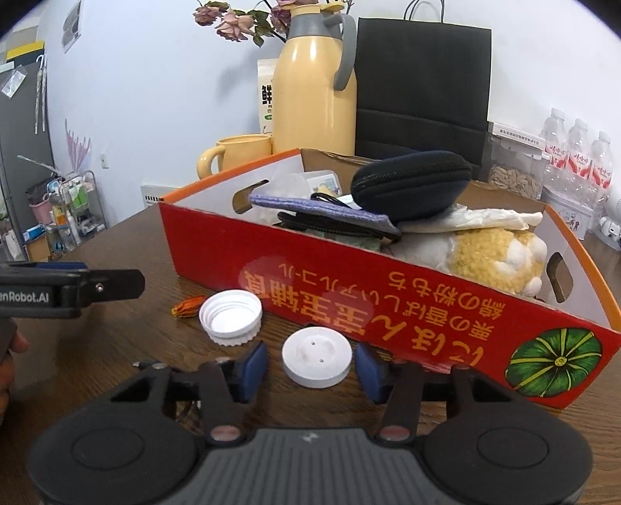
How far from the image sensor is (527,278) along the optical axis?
16.1cm

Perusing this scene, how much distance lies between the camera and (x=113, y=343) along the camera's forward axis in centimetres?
17.1

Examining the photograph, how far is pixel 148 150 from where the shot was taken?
3.103 ft

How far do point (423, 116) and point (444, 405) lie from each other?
1.569ft

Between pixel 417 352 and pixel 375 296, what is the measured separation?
0.043 metres

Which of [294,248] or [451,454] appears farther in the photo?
[294,248]

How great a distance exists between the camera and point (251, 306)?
18.3 cm

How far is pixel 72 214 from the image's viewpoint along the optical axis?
46.17 inches

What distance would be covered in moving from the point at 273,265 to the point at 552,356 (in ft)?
0.550

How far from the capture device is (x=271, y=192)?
0.278 meters

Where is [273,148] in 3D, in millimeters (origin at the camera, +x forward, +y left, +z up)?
(442, 63, 220)

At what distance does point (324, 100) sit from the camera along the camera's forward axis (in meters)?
0.363

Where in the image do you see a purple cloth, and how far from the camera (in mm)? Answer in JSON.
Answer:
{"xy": [318, 211], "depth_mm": 173}

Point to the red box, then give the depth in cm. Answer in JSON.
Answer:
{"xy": [349, 295], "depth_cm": 15.3}

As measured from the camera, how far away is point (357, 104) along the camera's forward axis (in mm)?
471

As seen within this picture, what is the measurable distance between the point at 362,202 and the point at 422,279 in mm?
61

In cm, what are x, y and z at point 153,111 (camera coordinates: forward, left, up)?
(82.8, 59.4, 63.6)

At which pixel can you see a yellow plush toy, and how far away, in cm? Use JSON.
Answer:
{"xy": [489, 256], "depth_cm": 15.0}

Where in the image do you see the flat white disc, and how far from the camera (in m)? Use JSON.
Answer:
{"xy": [316, 362], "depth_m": 0.156}

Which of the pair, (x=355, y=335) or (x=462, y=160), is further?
(x=355, y=335)

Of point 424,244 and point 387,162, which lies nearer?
point 387,162

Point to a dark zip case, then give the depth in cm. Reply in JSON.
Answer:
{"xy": [409, 186], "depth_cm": 14.0}
